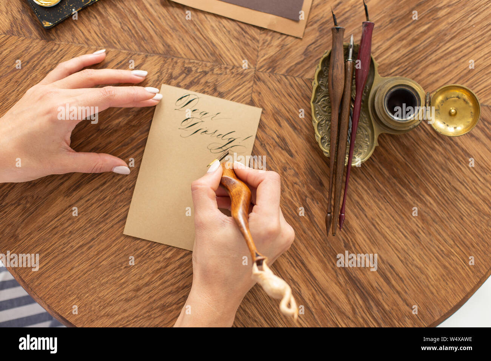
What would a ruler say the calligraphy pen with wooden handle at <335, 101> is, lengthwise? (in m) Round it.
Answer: about 0.21 m
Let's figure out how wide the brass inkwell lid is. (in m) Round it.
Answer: about 0.05 m
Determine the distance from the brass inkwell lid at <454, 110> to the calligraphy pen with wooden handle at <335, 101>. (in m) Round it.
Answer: about 0.11 m
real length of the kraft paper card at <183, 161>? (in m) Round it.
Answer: about 0.16 m
